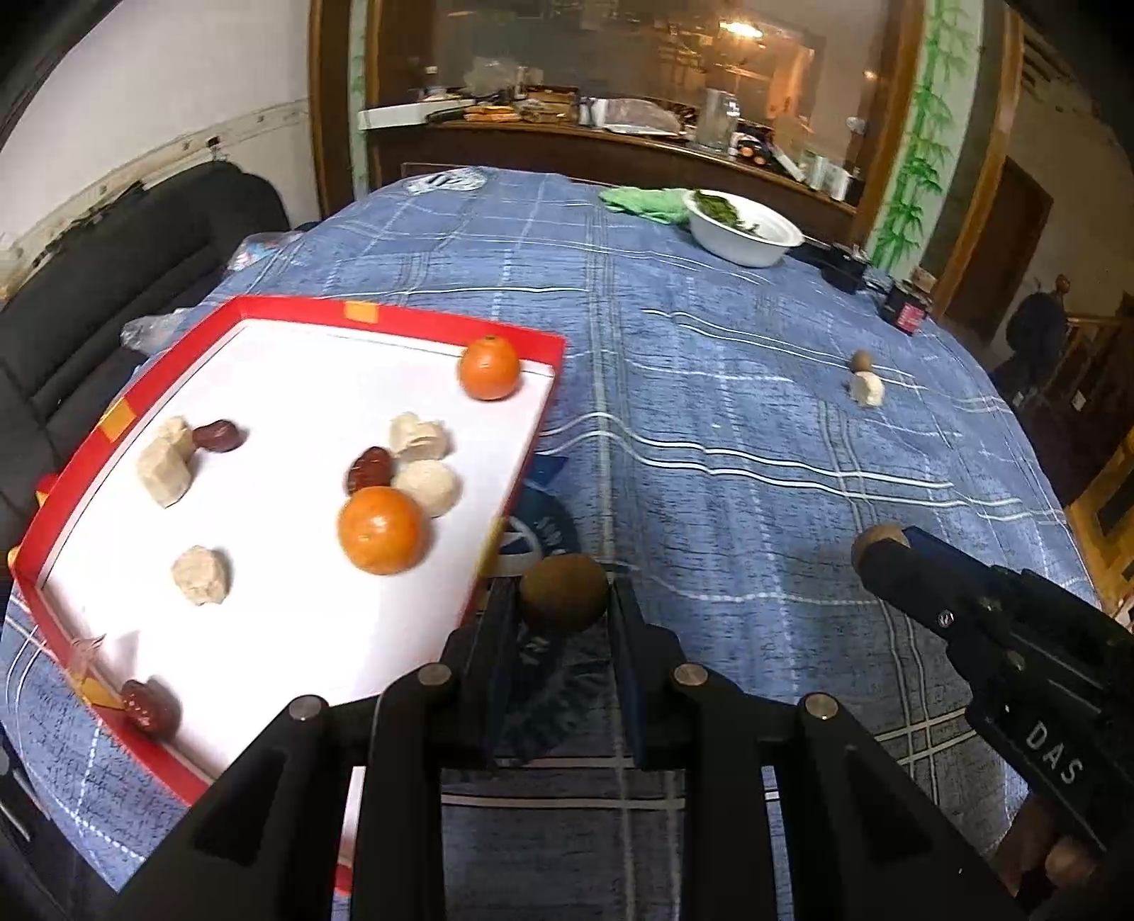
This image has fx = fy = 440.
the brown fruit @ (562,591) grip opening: 2.4 centimetres.
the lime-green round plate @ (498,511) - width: Not found.
